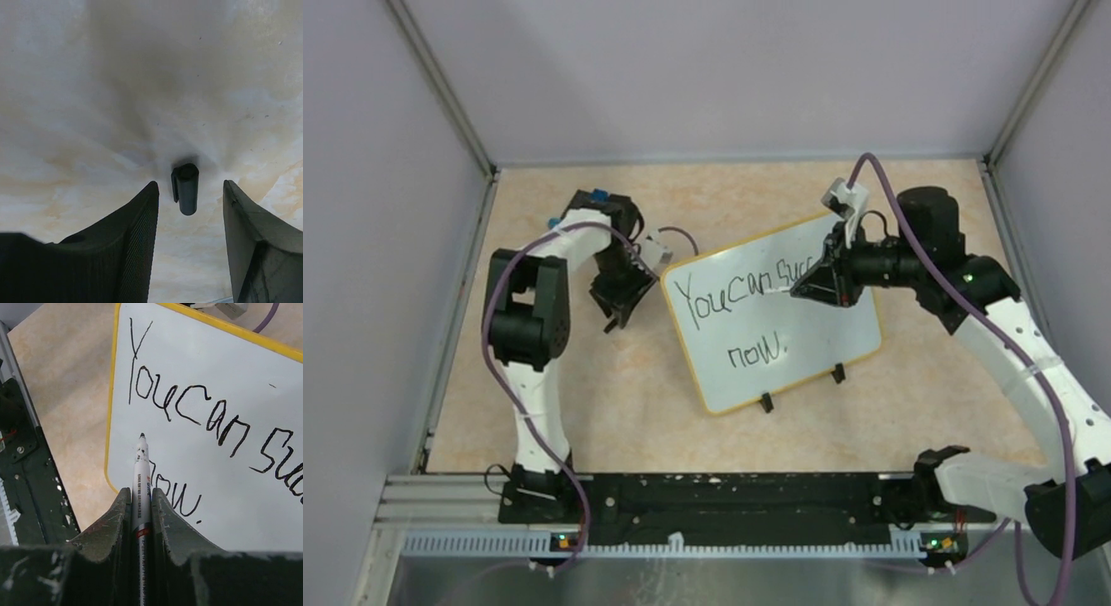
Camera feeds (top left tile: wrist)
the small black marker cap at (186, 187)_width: 1.5 cm
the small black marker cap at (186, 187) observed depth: 14.5 cm
